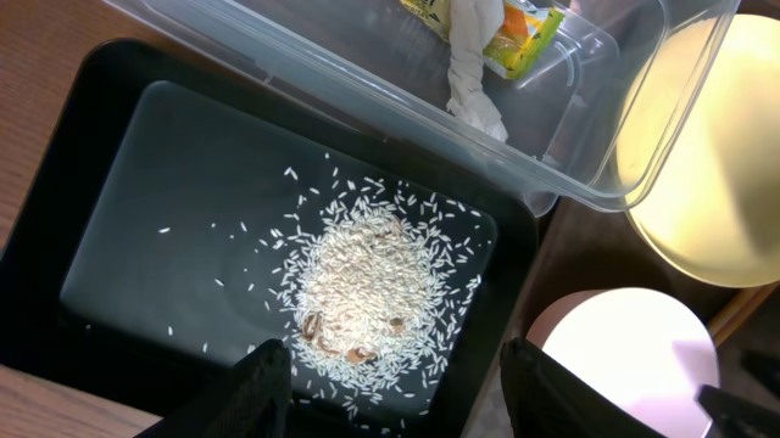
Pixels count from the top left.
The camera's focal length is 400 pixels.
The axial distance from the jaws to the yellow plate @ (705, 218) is 18.7 cm.
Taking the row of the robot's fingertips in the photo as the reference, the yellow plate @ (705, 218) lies above it.
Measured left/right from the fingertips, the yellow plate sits 22.7 cm to the right.
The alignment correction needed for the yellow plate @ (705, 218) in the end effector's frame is 22.7 cm to the right and 5.2 cm down.
